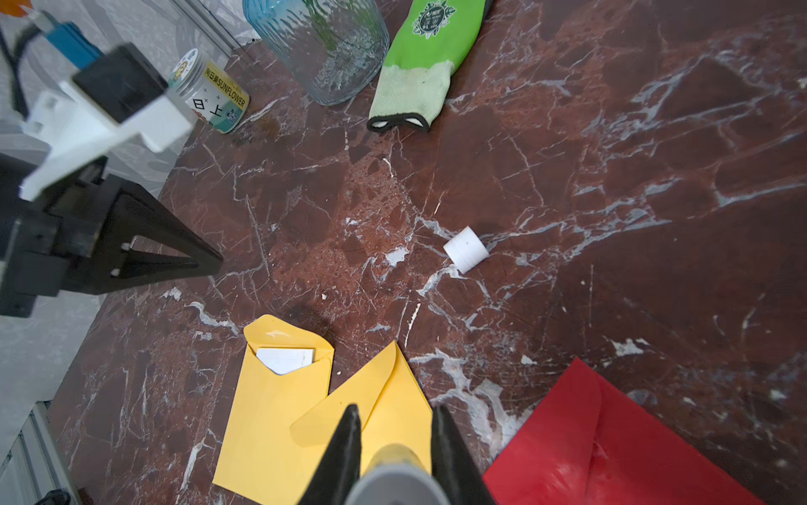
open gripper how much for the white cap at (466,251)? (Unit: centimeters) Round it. Approx. 2 centimeters.
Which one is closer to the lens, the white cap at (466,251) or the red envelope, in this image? The red envelope.
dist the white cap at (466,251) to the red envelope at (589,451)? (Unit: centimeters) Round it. Approx. 12 centimeters.
